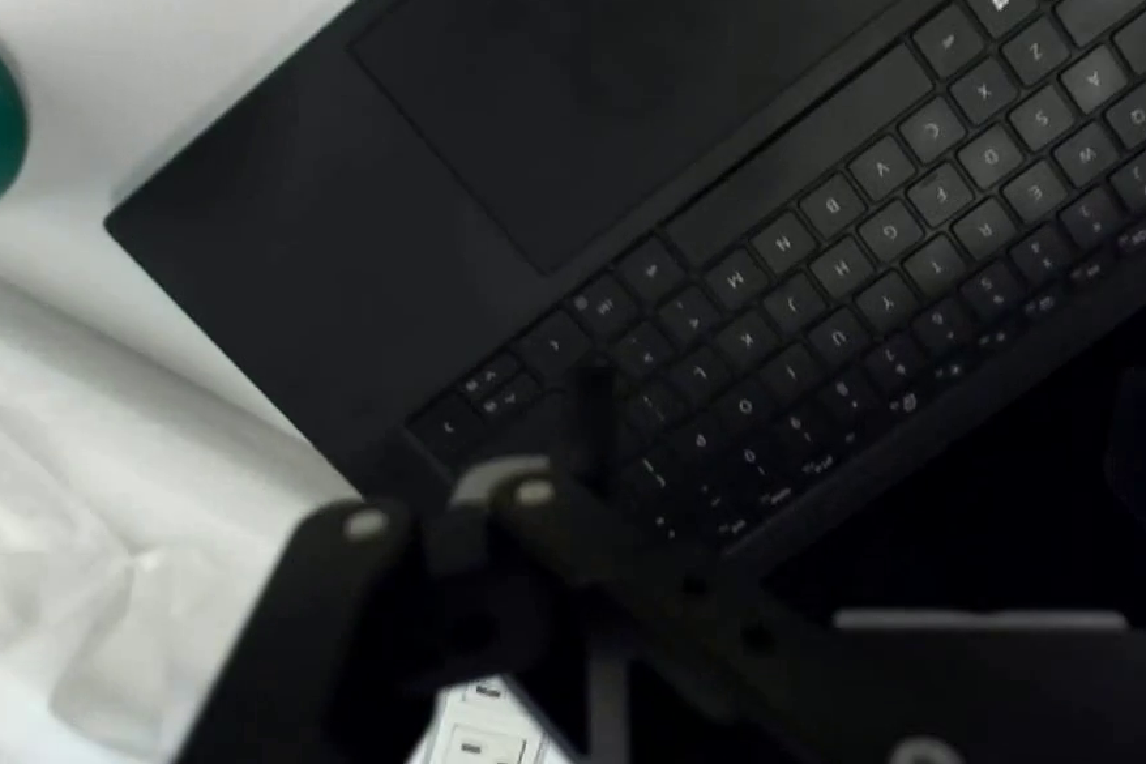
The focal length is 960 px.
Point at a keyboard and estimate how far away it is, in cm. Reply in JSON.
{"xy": [1084, 99], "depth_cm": 29.2}
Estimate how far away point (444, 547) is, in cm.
11.4
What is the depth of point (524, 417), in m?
0.31
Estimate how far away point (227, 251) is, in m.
0.30
